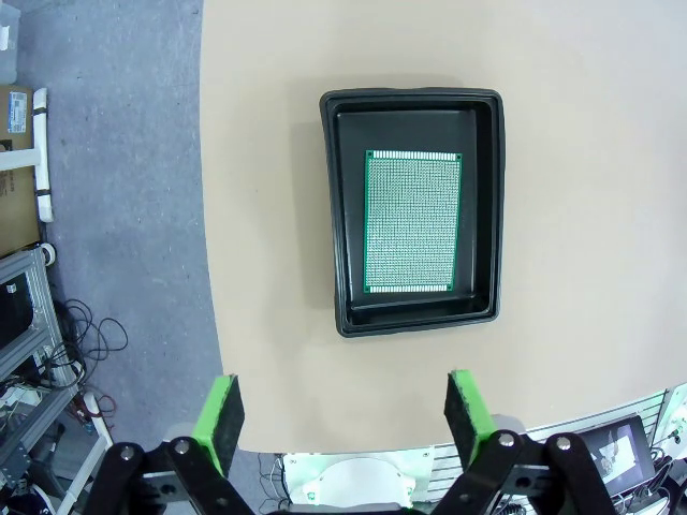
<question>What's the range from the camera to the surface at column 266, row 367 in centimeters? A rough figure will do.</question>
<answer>35</answer>
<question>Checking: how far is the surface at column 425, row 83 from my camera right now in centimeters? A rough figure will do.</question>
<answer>28</answer>
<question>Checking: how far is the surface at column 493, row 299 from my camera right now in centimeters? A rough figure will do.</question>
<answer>31</answer>
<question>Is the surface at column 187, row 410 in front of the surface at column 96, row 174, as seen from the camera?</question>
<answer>no</answer>
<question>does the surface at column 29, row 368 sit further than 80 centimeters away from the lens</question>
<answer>yes</answer>
